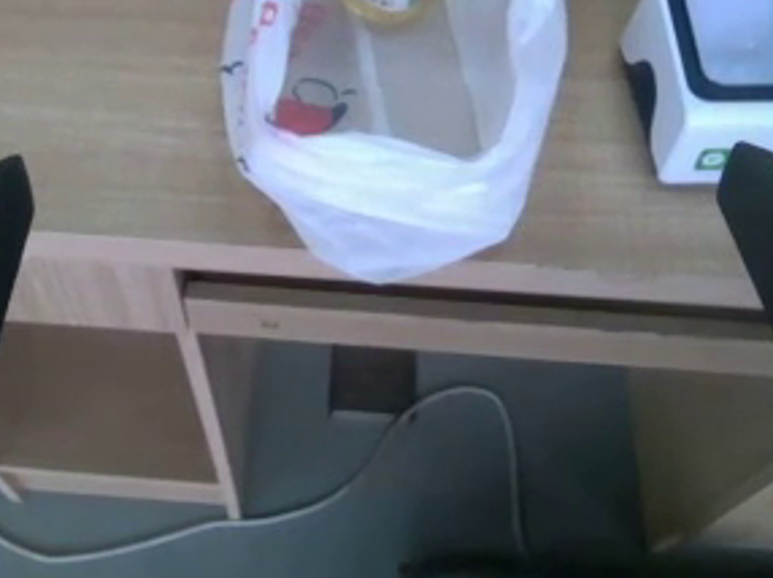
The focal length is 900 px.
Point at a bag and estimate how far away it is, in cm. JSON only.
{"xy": [387, 85], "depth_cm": 54.8}
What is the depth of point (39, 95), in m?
0.544
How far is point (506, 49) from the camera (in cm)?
49.0
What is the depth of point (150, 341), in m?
1.104
